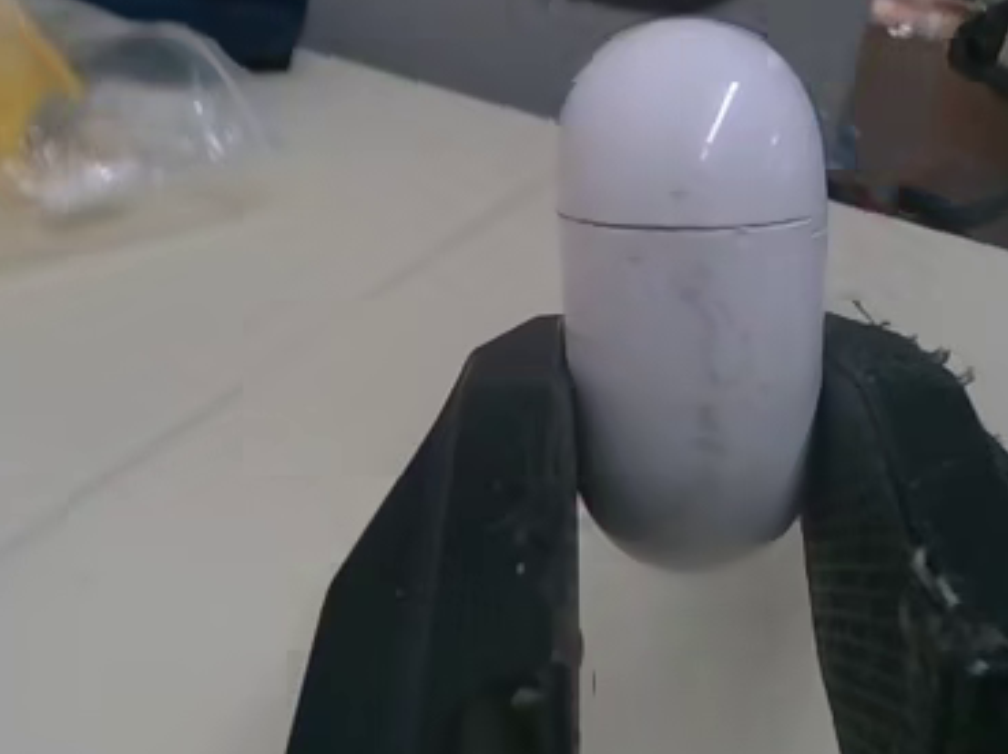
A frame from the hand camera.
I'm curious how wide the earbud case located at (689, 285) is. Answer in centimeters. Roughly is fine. Approximately 2 cm
